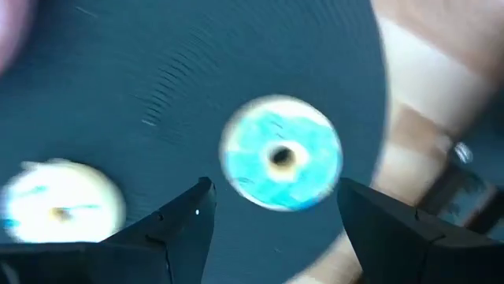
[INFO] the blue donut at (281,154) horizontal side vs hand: right
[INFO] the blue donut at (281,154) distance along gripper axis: 2.9 inches
